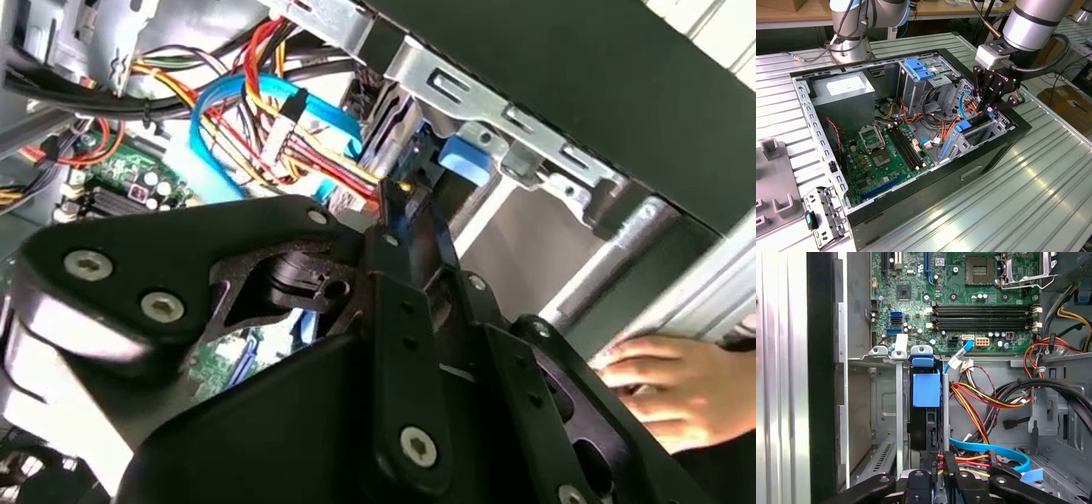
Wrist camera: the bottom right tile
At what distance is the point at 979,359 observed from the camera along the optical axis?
31.1 centimetres

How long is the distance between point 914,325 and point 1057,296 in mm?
218

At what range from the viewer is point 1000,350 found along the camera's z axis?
0.301m

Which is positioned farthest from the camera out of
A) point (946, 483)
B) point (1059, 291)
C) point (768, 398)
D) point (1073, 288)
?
point (768, 398)

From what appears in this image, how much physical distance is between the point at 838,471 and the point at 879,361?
10.1 centimetres

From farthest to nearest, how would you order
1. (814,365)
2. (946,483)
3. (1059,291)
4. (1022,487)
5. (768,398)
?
(768,398)
(1059,291)
(814,365)
(946,483)
(1022,487)

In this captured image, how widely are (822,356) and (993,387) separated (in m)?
0.242

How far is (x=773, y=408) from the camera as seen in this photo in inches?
12.80

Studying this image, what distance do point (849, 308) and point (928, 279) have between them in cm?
12.4

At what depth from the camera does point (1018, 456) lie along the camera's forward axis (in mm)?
171

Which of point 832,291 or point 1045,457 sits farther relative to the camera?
point 1045,457

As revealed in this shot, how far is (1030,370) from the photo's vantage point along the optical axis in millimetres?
297

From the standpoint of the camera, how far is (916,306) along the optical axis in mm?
300

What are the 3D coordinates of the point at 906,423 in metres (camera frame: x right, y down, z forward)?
(-0.015, 0.035, 0.171)

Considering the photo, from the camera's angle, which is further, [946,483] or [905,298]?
[905,298]

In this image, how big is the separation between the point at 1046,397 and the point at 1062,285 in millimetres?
162

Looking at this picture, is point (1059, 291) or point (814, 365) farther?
point (1059, 291)

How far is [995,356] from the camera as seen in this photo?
0.310 metres

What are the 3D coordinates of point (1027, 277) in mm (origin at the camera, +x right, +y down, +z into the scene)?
(142, -141, 282)

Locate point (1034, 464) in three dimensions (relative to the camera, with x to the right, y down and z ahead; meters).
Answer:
(0.138, 0.104, 0.257)

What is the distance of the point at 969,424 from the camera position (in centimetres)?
31.7

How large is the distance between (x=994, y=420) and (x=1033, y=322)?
0.147 meters

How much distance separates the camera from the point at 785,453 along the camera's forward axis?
32.7 centimetres
